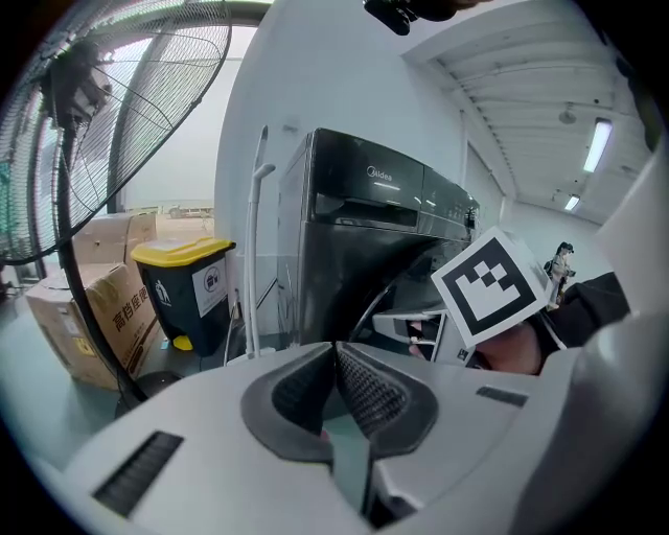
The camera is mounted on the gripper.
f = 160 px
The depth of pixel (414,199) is twenty-seven centimetres.
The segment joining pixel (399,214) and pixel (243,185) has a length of eighty-six centimetres.
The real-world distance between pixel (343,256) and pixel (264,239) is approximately sixty-seven centimetres.
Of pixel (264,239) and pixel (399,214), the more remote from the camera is pixel (264,239).
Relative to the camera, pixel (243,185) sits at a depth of seventy-six centimetres.
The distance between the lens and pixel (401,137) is one hundred seven centimetres.
